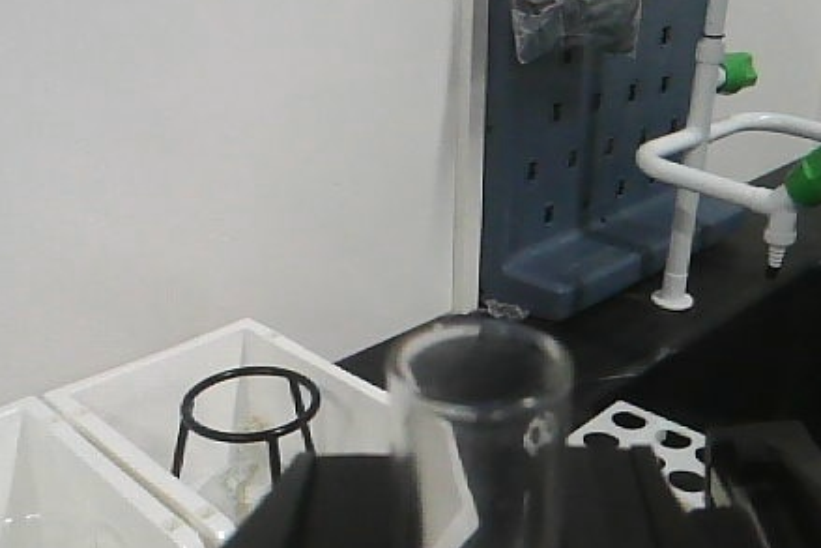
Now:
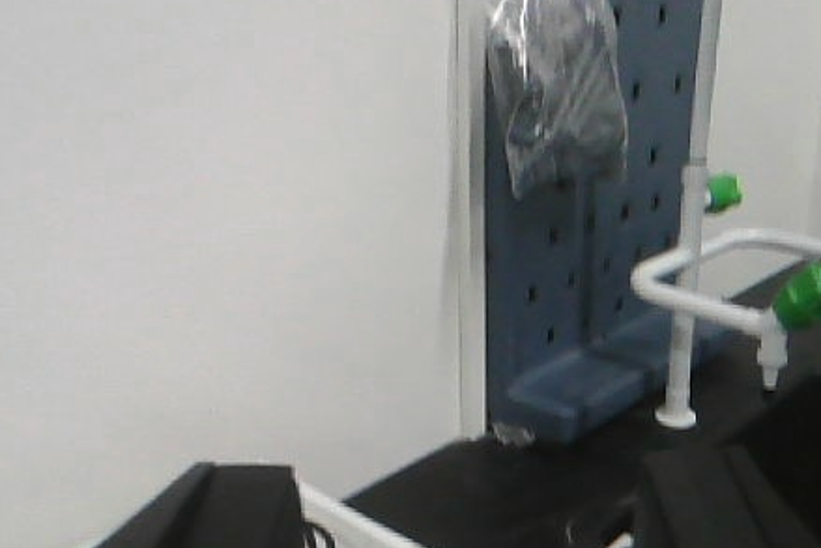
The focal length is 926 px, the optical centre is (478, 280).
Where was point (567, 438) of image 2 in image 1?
[561, 315]
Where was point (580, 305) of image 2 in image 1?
[582, 186]
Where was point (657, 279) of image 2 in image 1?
[663, 157]
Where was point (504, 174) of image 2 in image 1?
[508, 41]
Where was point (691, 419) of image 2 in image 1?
[687, 302]
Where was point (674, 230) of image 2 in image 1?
[683, 112]
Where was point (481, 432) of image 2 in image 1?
[473, 308]
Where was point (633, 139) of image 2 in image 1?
[645, 12]
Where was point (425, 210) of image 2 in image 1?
[425, 75]
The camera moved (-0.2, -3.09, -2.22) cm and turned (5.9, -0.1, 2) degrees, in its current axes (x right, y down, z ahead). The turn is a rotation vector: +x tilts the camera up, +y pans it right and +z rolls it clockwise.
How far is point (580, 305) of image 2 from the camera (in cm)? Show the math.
Same point in image 1: (582, 186)
Lens distortion: small
Without the rotation = (582, 186) rotated by (-5.9, 0.1, -2) degrees = (581, 278)
Disparity in y = 278 - 305 = -27 px
Pixels from centre = 278 - 280 = -2 px
Depth = (focal length * move down - pixels from centre * move ahead) / disparity = (926 * (-3.09) - (-2) * (-2.22)) / (-27) = (-2861.34 - 4.44) / (-27) = -2865.78 / (-27) = 106.1 cm
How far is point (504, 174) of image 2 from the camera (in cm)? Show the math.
Same point in image 1: (508, 41)
Lens distortion: small
Without the rotation = (508, 41) rotated by (-5.9, 0.1, -2) degrees = (502, 139)
Disparity in y = 139 - 174 = -35 px
Pixels from centre = 139 - 280 = -141 px
Depth = (focal length * move down - pixels from centre * move ahead) / disparity = (926 * (-3.09) - (-141) * (-2.22)) / (-35) = (-2861.34 - 313.02) / (-35) = -3174.36 / (-35) = 90.7 cm
